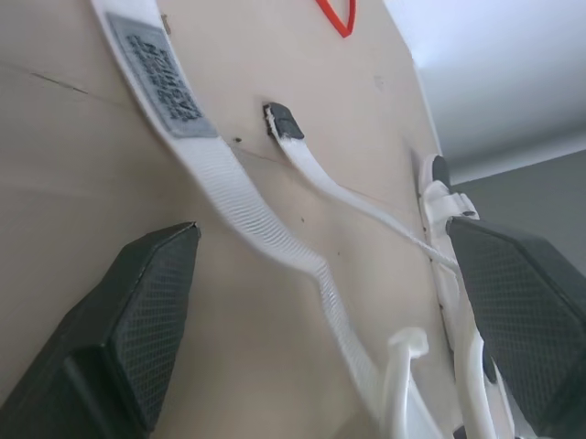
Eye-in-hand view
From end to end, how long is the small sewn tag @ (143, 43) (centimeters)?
3.6 cm
